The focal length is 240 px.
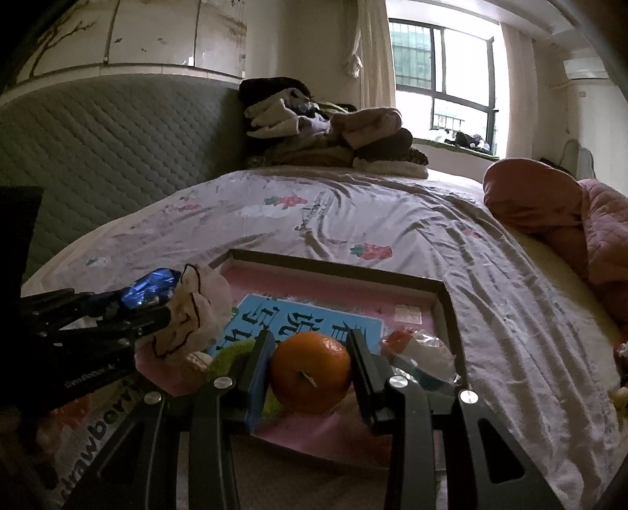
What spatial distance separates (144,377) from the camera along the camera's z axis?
14.7cm

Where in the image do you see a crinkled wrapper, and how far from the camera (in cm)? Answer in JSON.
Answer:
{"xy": [424, 353], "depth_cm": 15.0}

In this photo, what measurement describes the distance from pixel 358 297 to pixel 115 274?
399mm

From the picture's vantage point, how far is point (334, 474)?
12.0cm

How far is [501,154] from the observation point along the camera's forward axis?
1873 millimetres

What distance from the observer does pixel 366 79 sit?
181.0cm

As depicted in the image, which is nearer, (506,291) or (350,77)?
(506,291)

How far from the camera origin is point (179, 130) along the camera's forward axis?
2.513 ft

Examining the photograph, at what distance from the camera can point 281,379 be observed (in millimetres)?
93

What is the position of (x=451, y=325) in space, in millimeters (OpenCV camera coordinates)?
(142, 52, 211)

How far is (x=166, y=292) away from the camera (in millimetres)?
162

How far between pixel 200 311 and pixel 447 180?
4.228ft

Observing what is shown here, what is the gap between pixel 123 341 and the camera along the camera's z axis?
0.333 ft

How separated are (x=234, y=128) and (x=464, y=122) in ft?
9.974

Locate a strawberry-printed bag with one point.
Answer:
(98,432)

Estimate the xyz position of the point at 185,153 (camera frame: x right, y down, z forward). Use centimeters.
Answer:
(-53.6, -51.4, 82.6)

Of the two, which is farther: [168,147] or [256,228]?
[168,147]

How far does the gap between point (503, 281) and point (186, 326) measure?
0.448 metres

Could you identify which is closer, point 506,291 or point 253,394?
point 253,394

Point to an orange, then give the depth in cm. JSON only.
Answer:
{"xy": [311, 372], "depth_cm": 9.0}
